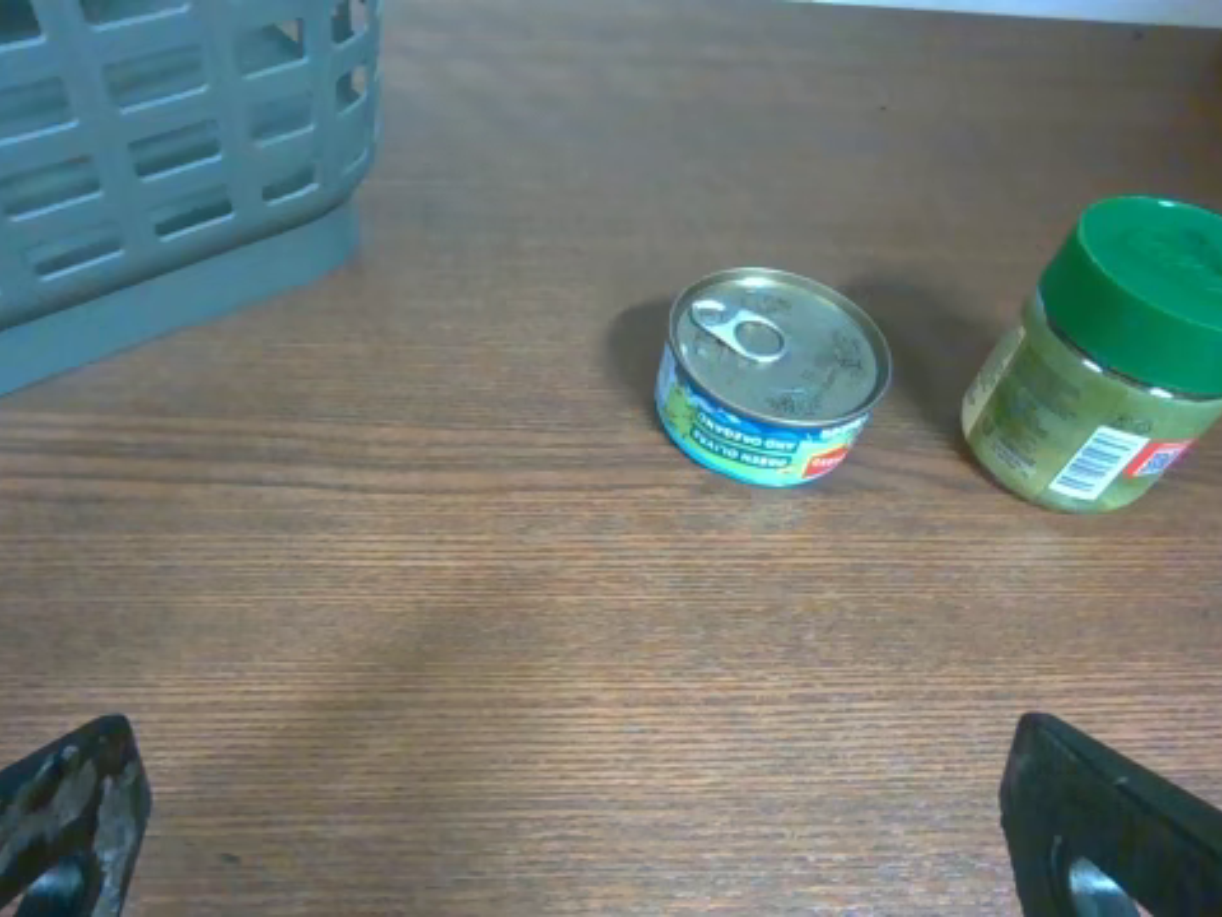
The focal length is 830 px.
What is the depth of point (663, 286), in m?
0.343
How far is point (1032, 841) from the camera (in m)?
0.081
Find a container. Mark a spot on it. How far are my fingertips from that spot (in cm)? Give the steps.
Where the fingertips would meet: at (578, 759), depth ≈ 9.5 cm
Container: at (1167, 309), depth ≈ 22.5 cm
Ahead = object depth − fingertip depth = 22.5 − 9.5 = 13.0 cm
Right of the fingertips ≈ 16.1 cm
Down from the fingertips ≈ -7.5 cm
Total distance = √(ahead² + right² + down²) = √(13.0² + 16.1² + (-7.5)²) = 22.0 cm
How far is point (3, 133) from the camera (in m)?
0.212
